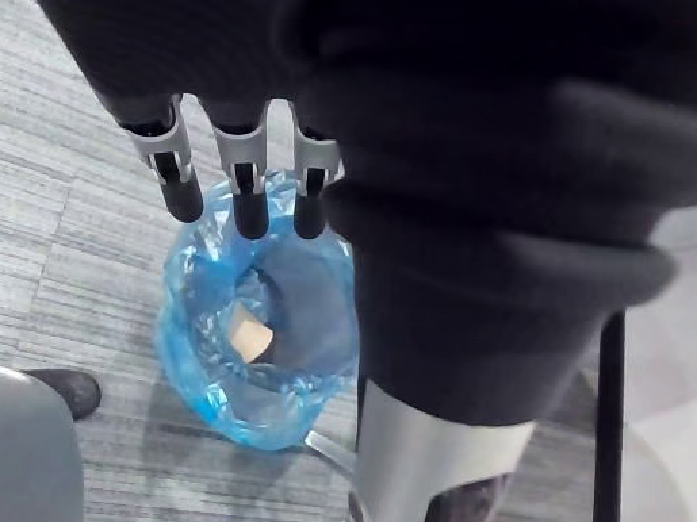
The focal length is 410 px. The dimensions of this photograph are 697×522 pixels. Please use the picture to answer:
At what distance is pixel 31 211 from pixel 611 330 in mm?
1153

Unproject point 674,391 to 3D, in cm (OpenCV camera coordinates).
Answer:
(66.1, 26.7, 84.8)

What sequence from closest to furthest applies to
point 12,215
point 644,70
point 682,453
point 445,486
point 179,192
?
point 644,70 → point 445,486 → point 179,192 → point 12,215 → point 682,453

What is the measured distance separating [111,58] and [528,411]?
96mm

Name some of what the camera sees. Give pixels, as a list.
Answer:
- blue bag (205, 345)

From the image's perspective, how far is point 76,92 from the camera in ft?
1.86

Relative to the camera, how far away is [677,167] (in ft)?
0.17

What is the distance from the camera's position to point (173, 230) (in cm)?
58.9

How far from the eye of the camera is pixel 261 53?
0.222ft

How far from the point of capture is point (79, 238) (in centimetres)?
53.1

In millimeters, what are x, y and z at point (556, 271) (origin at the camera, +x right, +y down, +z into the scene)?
(26, 1, 52)

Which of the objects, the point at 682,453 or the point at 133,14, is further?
the point at 682,453

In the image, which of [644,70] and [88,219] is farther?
[88,219]

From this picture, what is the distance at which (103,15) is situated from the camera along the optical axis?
6.6 centimetres

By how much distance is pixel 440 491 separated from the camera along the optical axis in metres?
0.07

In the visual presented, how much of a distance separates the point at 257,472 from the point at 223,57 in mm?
617

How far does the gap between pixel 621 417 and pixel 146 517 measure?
0.97m

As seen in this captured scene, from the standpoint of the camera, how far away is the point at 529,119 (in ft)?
0.15
